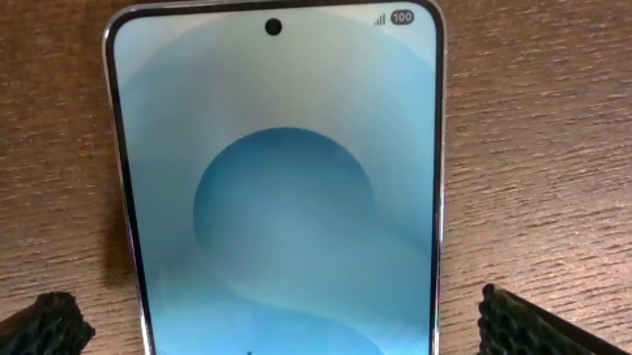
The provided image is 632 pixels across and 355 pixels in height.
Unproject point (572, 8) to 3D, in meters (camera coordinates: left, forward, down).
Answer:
(-0.059, 0.100, -0.039)

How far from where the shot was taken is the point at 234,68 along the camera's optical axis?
86mm

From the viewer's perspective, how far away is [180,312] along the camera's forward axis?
9.9cm

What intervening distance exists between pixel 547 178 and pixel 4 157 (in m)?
0.132

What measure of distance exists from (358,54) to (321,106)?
1.3 cm

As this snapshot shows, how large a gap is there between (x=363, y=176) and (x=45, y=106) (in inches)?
2.94

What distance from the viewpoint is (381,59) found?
0.290 ft

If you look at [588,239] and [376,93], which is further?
[588,239]

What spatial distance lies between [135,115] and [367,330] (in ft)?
0.241

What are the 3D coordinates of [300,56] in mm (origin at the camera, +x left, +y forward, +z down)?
(3, 87, -25)

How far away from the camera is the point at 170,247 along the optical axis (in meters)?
0.095

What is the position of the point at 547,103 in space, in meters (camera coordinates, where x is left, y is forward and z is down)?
(-0.055, 0.105, -0.018)

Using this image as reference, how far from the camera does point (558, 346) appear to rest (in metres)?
0.075

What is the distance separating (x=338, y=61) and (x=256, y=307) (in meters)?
0.059

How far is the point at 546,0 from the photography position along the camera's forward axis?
0.099m

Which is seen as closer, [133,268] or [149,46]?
[149,46]

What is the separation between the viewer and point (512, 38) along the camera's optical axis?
0.100 metres

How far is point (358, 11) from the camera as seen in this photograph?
0.280ft

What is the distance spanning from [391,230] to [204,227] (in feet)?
0.138

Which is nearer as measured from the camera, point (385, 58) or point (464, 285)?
point (385, 58)

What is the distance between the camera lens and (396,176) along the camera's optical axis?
9.5cm
